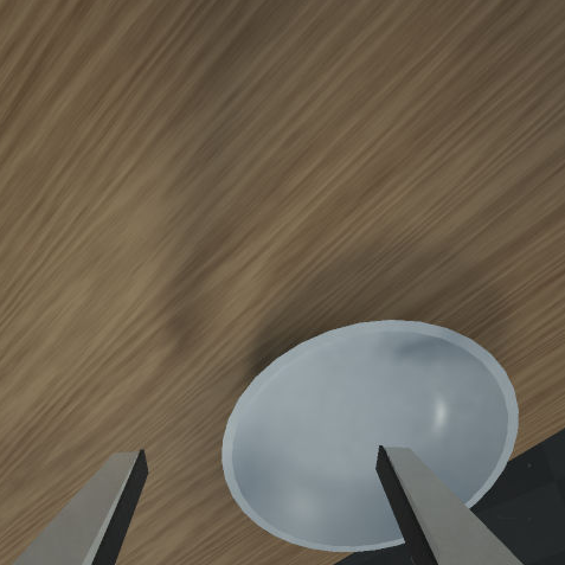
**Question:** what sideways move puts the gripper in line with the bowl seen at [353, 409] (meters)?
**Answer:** right by 0.031 m

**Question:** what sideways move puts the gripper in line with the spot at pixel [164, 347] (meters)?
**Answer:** left by 0.031 m

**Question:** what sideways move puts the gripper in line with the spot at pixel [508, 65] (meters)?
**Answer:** right by 0.059 m

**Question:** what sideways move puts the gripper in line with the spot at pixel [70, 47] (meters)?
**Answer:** left by 0.043 m

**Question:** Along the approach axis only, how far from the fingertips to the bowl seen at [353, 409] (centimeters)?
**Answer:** 2.4 cm

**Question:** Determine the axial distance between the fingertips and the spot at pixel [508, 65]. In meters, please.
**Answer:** 0.029 m

